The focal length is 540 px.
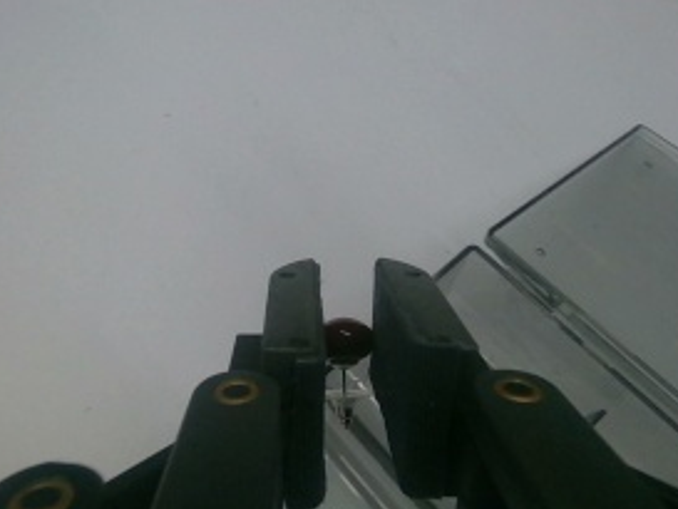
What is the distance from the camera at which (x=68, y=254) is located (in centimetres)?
21.4

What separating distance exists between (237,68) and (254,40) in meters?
0.02

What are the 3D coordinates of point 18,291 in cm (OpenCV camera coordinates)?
(-12.9, 1.5, 20.5)

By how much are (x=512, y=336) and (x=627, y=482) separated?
0.15 metres

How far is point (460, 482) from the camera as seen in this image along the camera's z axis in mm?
74

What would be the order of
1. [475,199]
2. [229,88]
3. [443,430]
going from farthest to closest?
[229,88], [475,199], [443,430]

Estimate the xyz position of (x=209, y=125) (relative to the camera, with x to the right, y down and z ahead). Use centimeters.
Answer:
(-6.0, -6.0, 24.8)

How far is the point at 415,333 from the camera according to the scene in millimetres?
78

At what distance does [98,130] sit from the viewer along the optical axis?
9.62 inches

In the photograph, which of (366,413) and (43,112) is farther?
(43,112)

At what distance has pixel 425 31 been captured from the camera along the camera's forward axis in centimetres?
28.0

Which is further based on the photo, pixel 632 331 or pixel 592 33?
pixel 592 33

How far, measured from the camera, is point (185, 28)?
27.7 cm

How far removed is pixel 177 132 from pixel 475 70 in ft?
0.47

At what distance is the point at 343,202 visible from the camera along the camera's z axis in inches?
9.09

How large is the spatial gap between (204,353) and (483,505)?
0.481ft

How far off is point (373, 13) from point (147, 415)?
22.5cm

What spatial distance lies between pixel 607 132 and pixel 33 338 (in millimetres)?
258

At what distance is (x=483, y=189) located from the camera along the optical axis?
23.7cm

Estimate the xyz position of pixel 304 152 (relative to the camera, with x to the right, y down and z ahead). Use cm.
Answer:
(-1.6, -4.5, 24.3)

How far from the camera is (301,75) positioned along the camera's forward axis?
0.867 ft

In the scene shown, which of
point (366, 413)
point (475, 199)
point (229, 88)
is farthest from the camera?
point (229, 88)

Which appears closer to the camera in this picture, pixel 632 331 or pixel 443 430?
pixel 443 430
